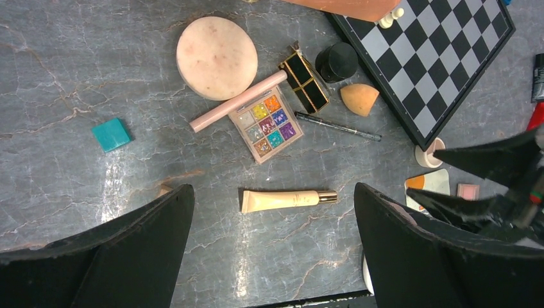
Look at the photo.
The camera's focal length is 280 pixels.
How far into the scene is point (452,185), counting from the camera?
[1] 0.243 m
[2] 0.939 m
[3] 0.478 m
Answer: 3
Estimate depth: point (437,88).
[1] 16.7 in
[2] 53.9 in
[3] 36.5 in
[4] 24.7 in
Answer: 1
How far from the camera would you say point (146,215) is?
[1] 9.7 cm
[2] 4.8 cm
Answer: 1
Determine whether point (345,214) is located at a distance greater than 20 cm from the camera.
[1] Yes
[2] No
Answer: 1
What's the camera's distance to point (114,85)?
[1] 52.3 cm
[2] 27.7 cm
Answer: 2
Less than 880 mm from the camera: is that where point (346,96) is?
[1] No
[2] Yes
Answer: 2
